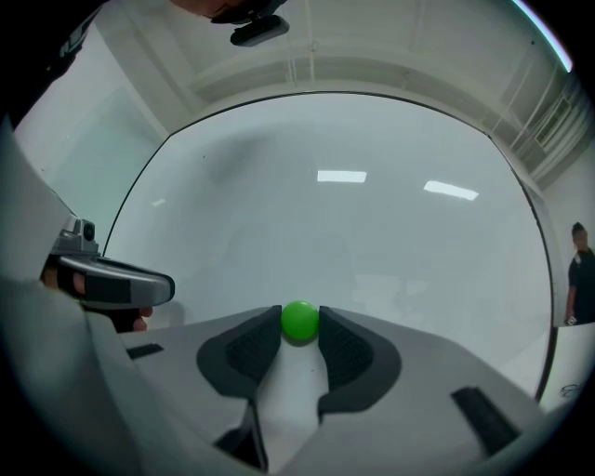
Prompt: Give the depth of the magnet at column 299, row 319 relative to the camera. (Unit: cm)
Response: 10 cm

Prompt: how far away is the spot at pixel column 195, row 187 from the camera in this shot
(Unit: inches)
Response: 8 in

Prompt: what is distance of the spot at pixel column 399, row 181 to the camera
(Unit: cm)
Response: 14 cm

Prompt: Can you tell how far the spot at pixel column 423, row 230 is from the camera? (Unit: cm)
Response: 11 cm

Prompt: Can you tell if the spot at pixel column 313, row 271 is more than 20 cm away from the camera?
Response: Nope

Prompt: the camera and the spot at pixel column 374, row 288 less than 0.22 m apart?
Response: Yep

